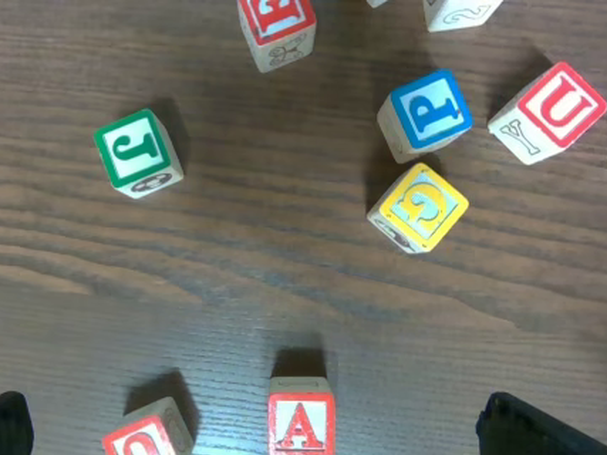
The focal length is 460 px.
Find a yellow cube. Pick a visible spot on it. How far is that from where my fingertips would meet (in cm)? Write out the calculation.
Where the fingertips would meet: at (246, 420), depth ≈ 9.5 cm
Yellow cube: at (418, 206), depth ≈ 20.7 cm
Forward = object depth − fingertip depth = 20.7 − 9.5 = 11.2 cm
Right of the fingertips ≈ 7.6 cm
Down from the fingertips ≈ -5.6 cm
Total distance = √(forward² + right² + down²) = √(11.2² + 7.6² + (-5.6)²) = 14.6 cm
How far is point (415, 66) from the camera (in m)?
0.238
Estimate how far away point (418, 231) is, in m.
0.207
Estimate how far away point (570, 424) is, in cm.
23.0
